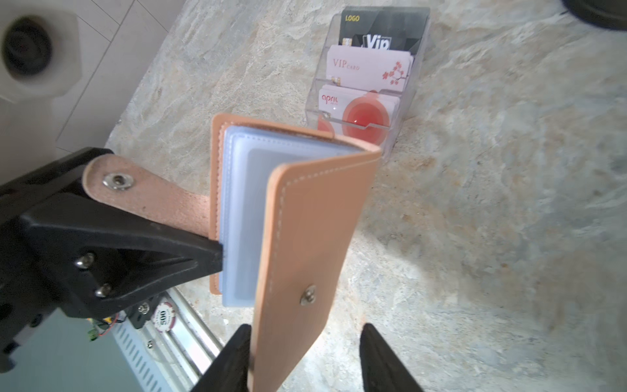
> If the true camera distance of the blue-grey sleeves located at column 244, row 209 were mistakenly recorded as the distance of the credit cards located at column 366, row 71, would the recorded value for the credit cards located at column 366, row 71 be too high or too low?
Too low
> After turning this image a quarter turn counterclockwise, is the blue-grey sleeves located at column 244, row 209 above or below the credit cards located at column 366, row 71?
Below
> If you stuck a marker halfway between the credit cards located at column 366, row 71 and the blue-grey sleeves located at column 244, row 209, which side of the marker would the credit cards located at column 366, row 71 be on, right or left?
Right
